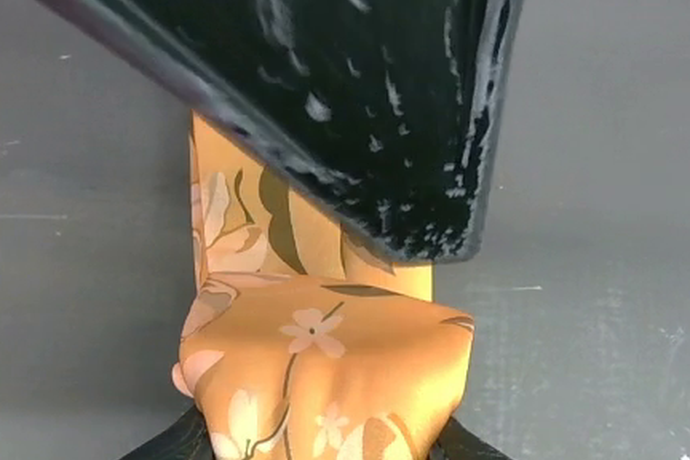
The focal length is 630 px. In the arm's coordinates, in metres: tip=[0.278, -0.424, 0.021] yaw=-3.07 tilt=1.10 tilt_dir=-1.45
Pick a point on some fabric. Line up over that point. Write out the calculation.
Fabric: at (325, 369)
Where the gripper would land: (320, 394)
Gap right in the picture ≈ 0.006 m
Gap up in the picture ≈ -0.001 m
Picture right, in the arm's axes = (cos(yaw), sin(yaw)) = (cos(-3.07), sin(-3.07)) = (-0.997, -0.072)
Picture up, in the arm's axes = (-sin(yaw), cos(yaw)) = (0.072, -0.997)
Move = gap right × picture right + gap up × picture up = 0.006 × (-0.997, -0.072) + (-0.001) × (0.072, -0.997) = (-0.006, 0.001) m
Target = tip + move = (0.278, -0.424) + (-0.006, 0.001) = (0.272, -0.423) m
Distance to move = √((-0.006)² + 0.001²) = 0.006 m
Lined up before moving (within 0.02 m)? 0.006 < 0.02, so yes
